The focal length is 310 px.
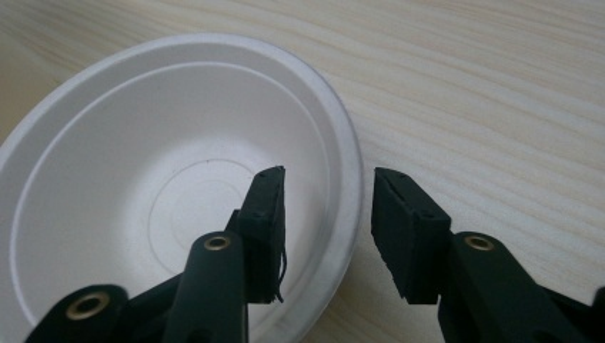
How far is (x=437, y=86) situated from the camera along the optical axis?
0.522 ft

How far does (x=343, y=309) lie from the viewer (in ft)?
0.396

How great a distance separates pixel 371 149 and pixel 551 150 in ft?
0.262

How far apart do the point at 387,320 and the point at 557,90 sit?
138 mm

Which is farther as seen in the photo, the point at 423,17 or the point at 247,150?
the point at 423,17

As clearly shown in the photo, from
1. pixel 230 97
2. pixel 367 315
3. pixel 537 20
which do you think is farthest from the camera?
pixel 537 20

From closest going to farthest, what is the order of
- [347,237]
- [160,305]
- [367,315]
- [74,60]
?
[160,305] → [347,237] → [367,315] → [74,60]

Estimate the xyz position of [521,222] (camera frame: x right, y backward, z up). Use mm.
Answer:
(91, -127, -21)

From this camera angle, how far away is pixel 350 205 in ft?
0.302

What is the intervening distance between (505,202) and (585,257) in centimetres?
3.3

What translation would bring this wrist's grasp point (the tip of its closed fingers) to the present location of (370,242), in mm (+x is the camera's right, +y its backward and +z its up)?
(20, -18, -23)

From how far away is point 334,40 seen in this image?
17.9 centimetres

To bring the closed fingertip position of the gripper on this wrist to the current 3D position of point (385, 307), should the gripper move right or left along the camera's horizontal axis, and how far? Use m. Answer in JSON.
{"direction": "right", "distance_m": 0.024}

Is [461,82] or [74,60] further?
[74,60]

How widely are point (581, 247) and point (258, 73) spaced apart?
0.147 m

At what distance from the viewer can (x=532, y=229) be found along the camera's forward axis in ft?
0.413

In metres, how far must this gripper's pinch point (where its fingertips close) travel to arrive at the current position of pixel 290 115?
0.037

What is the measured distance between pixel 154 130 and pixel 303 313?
0.375 feet

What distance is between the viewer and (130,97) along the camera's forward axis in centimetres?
13.7

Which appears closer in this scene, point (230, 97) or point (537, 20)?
point (230, 97)

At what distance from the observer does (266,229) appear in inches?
2.77

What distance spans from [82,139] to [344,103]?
121 millimetres

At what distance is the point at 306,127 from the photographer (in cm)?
12.3

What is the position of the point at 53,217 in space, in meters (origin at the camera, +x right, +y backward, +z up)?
(-0.098, -0.121, -0.018)

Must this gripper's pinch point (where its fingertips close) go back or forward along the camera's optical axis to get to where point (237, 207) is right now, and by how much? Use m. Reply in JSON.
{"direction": "forward", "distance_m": 0.029}

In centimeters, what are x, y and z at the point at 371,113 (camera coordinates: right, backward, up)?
(3.5, -15.6, 2.9)

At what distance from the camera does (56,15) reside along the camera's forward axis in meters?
0.216
